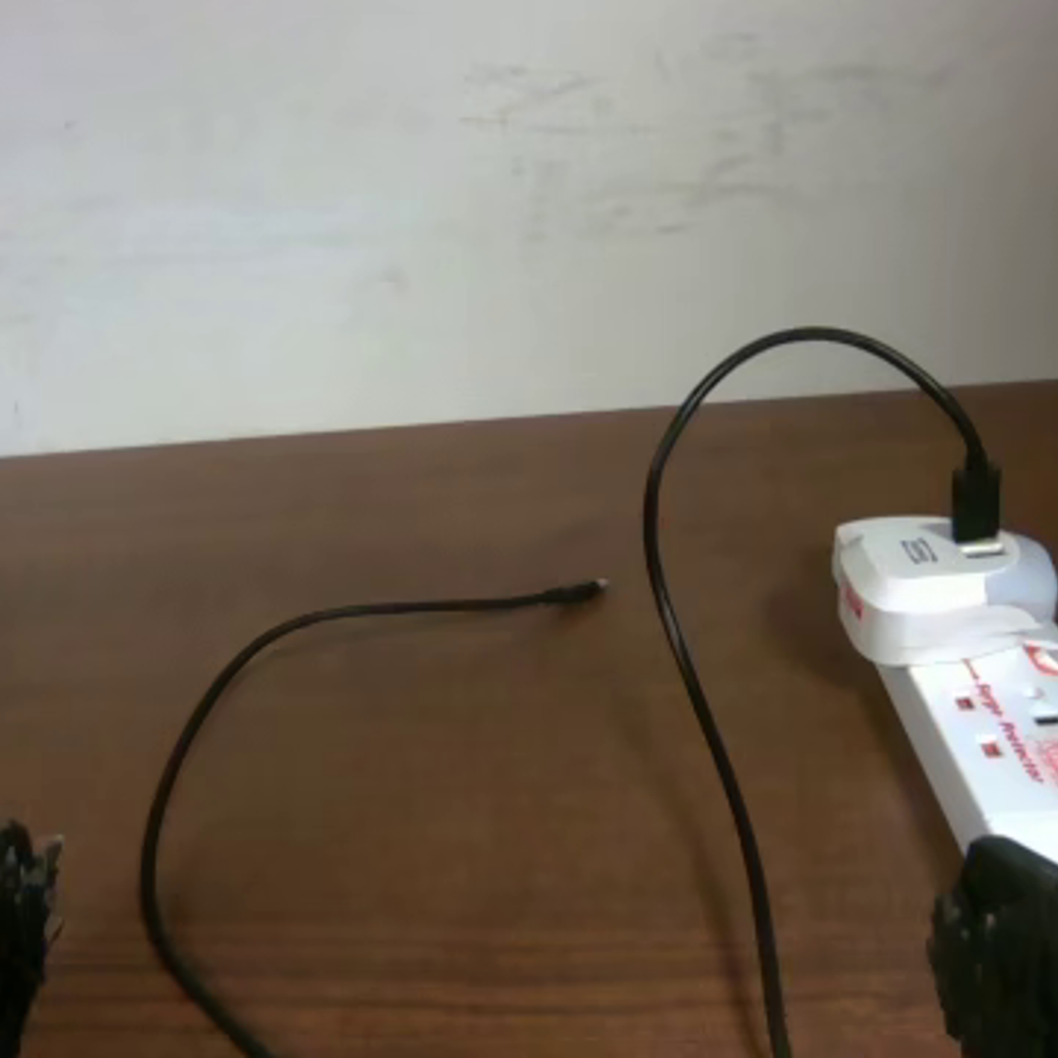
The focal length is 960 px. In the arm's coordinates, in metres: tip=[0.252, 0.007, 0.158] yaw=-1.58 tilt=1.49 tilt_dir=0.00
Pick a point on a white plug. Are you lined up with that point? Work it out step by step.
White plug: pixel (938, 589)
Where the gripper would land if lowered vertically: below the image
Offset right in the image ≈ 0.138 m
Offset up in the image ≈ 0.214 m
Image right, in the arm's axes = (cos(yaw), sin(yaw)) = (cos(-1.58), sin(-1.58)) = (-0.009, -1.000)
Image up, in the arm's axes = (-sin(yaw), cos(yaw)) = (1.000, -0.009)
Move = offset right · image right + offset up · image up = 0.138 · (-0.009, -1.000) + 0.214 · (1.000, -0.009) = (0.213, -0.140) m
New position = tip + move = (0.252, 0.007) + (0.213, -0.140) = (0.465, -0.133) m
Distance to move = √(0.213² + (-0.140)²) = 0.255 m
Lined up (within 0.02 m)? 0.255 ≥ 0.02, so no
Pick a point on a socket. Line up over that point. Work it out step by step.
Socket: pixel (1041, 733)
Where the gripper would land if lowered vertically: below the image
Offset right in the image ≈ 0.156 m
Offset up in the image ≈ 0.170 m
Image right, in the arm's axes = (cos(yaw), sin(yaw)) = (cos(-1.58), sin(-1.58)) = (-0.009, -1.000)
Image up, in the arm's axes = (-sin(yaw), cos(yaw)) = (1.000, -0.009)
Move = offset right · image right + offset up · image up = 0.156 · (-0.009, -1.000) + 0.170 · (1.000, -0.009) = (0.169, -0.158) m
New position = tip + move = (0.252, 0.007) + (0.169, -0.158) = (0.421, -0.151) m
Distance to move = √(0.169² + (-0.158)²) = 0.231 m
Already lined up (within 0.02 m)? 0.231 ≥ 0.02, so no
